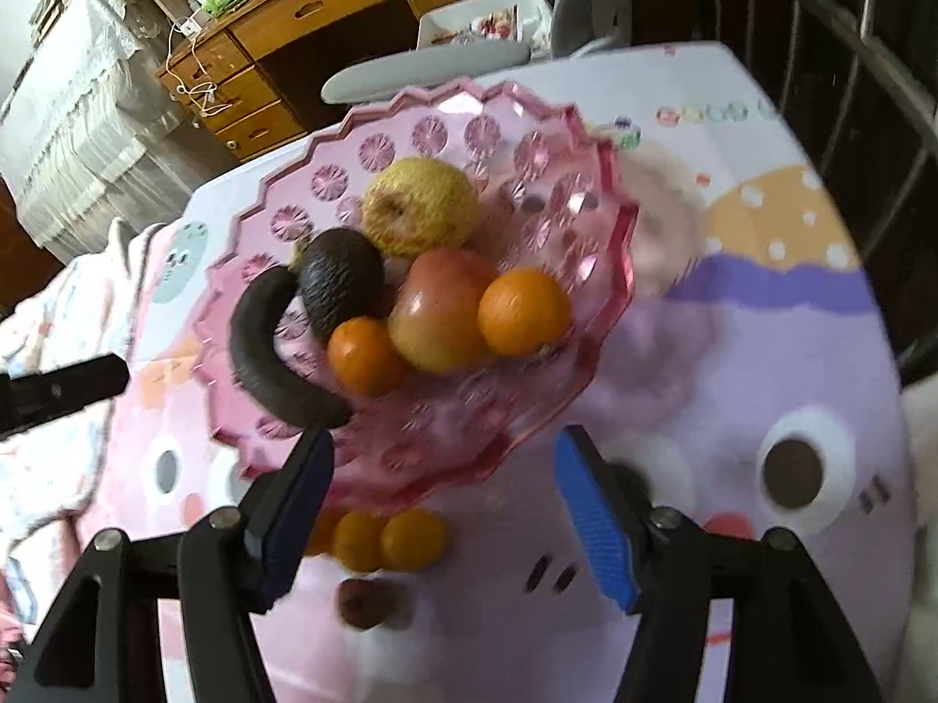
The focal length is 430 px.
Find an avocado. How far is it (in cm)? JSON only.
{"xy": [338, 269], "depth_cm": 25.2}
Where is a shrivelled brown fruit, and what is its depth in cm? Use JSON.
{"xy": [366, 604], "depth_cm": 18.9}
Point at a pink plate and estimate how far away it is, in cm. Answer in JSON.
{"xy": [556, 212], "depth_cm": 23.2}
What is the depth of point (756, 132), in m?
0.240
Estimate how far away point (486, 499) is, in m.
0.215
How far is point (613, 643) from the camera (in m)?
0.156
